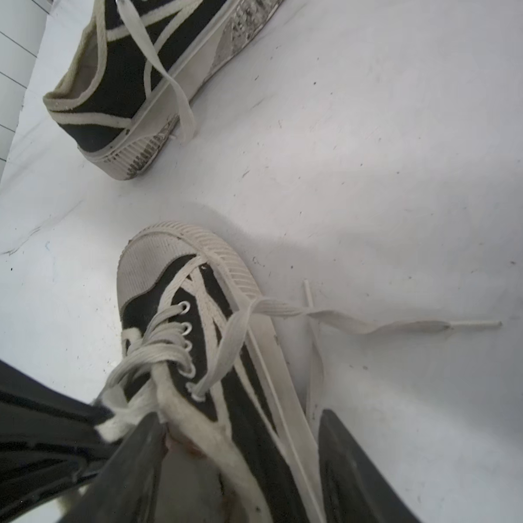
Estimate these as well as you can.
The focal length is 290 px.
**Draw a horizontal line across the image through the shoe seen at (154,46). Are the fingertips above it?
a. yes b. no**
b

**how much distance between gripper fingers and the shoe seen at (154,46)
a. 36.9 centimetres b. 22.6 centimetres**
b

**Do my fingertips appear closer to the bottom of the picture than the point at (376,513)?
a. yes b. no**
b

